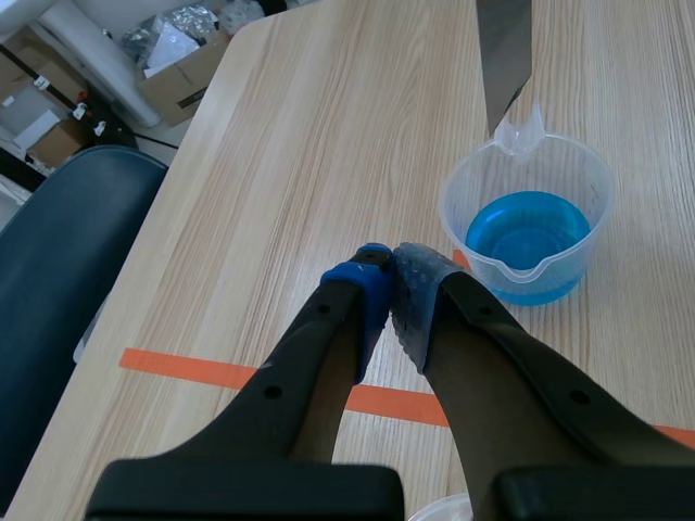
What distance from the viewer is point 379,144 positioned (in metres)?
0.43

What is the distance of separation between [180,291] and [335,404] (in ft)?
1.29

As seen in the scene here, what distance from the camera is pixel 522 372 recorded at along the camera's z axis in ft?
0.24

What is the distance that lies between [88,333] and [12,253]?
0.12 m

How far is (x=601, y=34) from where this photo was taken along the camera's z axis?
389mm

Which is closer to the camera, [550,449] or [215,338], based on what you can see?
[550,449]

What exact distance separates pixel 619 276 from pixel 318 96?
1.246 ft

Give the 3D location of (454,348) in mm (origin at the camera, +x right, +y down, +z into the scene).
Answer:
(23, 18, 97)

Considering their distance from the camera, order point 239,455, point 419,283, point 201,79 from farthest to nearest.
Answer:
point 201,79, point 419,283, point 239,455

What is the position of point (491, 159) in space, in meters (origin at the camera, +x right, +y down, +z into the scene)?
(0.090, -0.071, 0.275)

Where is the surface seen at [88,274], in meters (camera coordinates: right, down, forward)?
(-0.327, 0.007, 0.527)

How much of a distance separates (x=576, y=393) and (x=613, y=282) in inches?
10.15

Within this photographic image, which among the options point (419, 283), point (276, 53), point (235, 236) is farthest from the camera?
point (276, 53)

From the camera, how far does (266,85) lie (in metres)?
0.57

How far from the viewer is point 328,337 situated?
0.08m

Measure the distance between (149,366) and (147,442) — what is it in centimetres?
7.2

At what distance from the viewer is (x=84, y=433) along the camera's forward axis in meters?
0.41

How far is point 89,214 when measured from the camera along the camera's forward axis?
537mm

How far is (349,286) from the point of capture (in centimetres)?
10.5

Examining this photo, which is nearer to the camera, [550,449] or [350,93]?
[550,449]

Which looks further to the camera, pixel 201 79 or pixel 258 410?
pixel 201 79

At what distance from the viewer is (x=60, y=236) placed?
1.702ft

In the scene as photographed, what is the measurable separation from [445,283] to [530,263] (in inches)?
8.39
